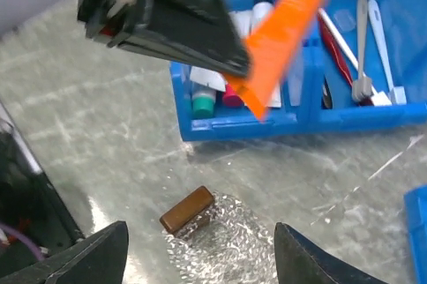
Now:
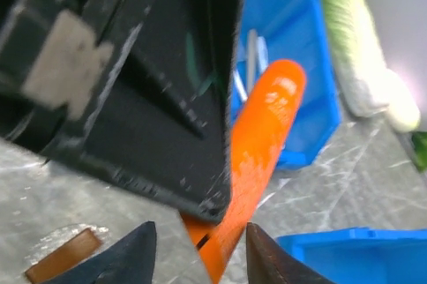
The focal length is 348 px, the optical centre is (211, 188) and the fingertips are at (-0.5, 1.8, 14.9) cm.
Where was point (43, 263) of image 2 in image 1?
[170, 212]
